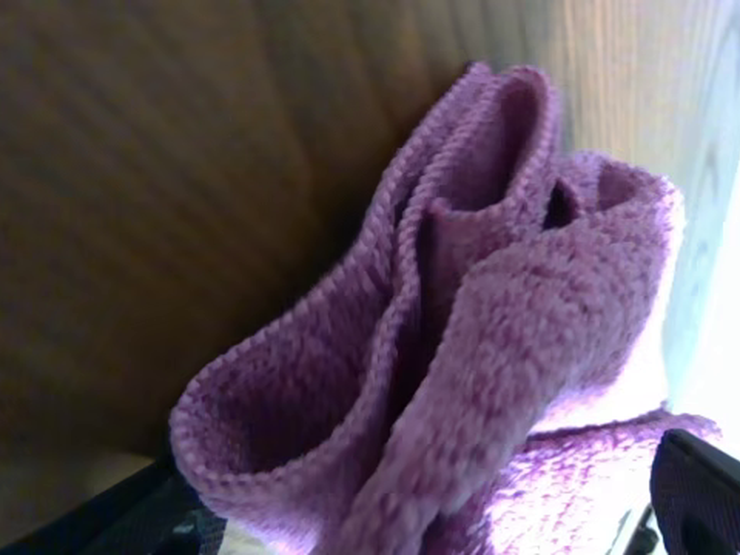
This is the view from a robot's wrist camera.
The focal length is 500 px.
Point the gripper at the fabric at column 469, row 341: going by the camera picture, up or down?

up

